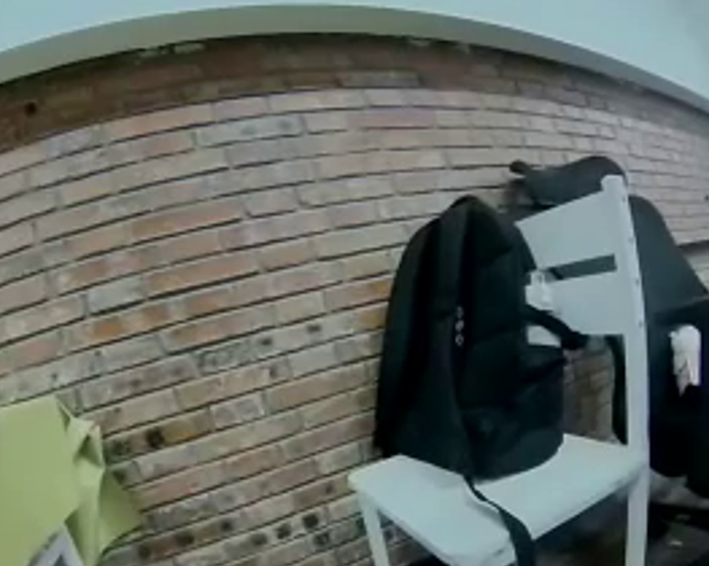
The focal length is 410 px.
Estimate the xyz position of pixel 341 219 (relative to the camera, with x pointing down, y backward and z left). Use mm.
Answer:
(-143, -947, 29)

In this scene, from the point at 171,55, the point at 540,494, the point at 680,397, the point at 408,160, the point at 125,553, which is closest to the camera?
the point at 540,494

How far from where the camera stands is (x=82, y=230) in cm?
73.2

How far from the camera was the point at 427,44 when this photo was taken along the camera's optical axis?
115.8cm

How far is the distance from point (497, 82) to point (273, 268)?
915 mm

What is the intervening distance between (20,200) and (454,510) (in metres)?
0.982

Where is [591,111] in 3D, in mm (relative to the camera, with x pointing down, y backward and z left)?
(-651, -1419, -841)

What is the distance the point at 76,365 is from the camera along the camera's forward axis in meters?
0.673

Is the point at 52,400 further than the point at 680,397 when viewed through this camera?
No

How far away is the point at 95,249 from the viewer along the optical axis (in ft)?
2.411

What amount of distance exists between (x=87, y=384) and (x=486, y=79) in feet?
4.328

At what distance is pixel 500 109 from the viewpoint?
1217 mm

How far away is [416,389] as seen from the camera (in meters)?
0.765

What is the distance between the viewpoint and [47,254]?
69.6cm

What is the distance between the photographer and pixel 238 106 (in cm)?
91.0

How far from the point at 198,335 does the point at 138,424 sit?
0.216 meters

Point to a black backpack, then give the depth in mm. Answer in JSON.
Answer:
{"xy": [478, 378], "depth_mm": 667}

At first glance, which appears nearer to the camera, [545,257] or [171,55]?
[545,257]
